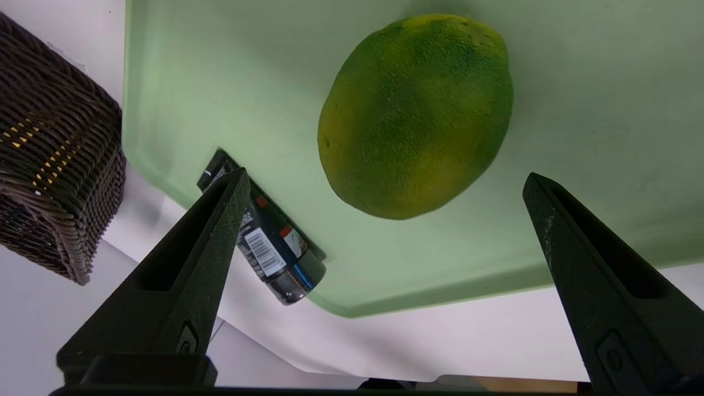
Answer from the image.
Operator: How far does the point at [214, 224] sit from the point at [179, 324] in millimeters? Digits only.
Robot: 28
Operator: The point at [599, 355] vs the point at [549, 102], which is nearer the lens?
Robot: point at [599, 355]
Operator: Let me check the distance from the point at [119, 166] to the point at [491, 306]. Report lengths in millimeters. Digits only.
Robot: 359
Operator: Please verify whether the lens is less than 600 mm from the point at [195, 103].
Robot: yes
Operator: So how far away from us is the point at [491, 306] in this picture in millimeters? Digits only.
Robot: 263
